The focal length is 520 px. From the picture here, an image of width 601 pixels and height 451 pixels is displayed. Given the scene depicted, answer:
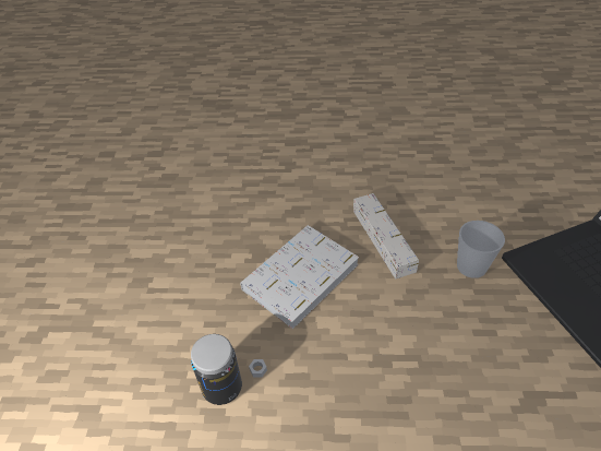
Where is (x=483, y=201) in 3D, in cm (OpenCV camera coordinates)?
(39.5, -5.2, 112.8)

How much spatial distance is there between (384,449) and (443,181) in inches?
24.29

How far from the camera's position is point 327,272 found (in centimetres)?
97.9

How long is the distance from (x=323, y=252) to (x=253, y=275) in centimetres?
14.4

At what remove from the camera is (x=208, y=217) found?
3.672 feet

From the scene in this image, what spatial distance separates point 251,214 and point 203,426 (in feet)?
1.517

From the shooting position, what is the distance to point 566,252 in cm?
100.9

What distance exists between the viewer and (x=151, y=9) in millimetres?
1839

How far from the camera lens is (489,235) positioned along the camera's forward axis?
976 millimetres

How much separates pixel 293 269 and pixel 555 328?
0.471m

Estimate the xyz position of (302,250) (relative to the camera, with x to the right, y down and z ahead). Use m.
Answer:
(0.004, 0.049, 1.017)

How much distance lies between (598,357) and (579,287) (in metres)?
0.141

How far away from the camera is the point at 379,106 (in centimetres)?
138.2

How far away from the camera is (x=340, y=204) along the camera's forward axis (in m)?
1.134

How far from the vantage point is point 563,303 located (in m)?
0.933

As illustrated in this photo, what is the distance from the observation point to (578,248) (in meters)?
1.015

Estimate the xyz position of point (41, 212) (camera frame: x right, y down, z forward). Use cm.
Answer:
(-58.0, -2.9, 114.6)
